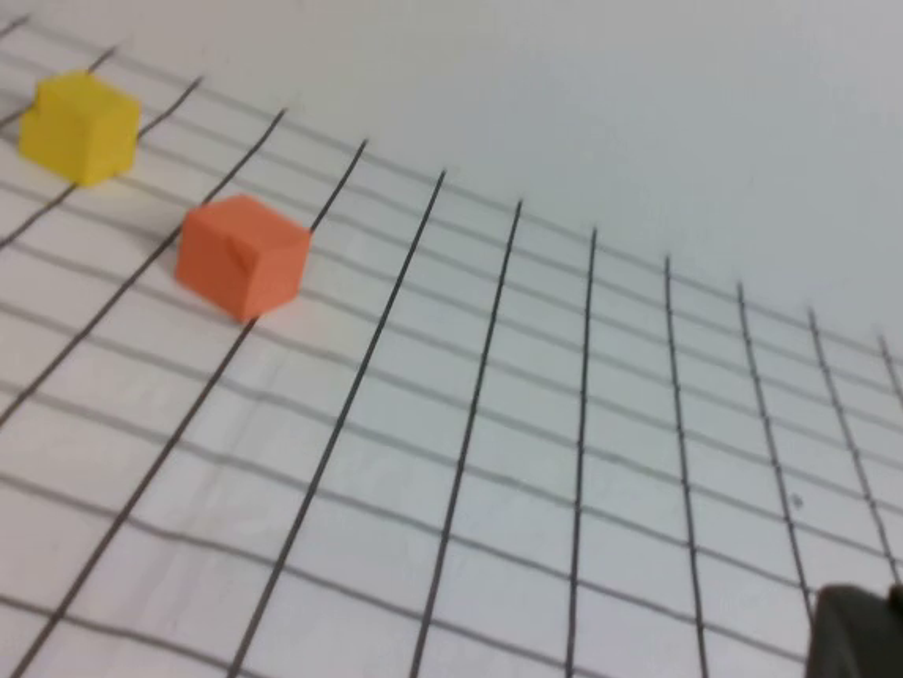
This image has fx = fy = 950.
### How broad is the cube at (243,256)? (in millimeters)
45 mm

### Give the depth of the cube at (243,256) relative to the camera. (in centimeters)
31.5 cm

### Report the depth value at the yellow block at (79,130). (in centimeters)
34.2 cm

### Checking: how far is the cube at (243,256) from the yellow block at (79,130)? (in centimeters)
8.5 cm

